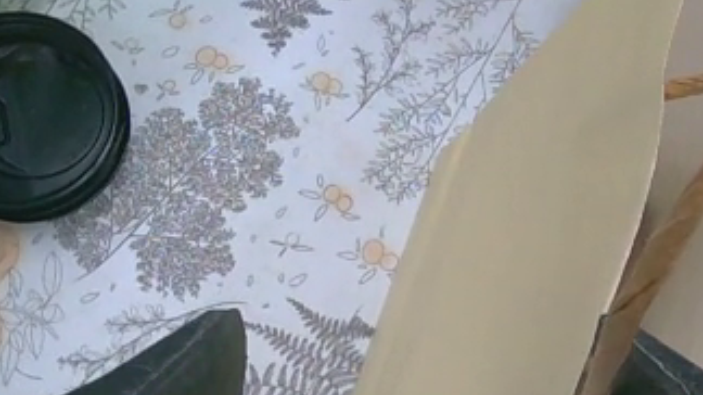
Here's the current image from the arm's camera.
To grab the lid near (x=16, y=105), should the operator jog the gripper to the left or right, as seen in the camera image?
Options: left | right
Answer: left
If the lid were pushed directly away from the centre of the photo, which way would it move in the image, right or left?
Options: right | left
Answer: left
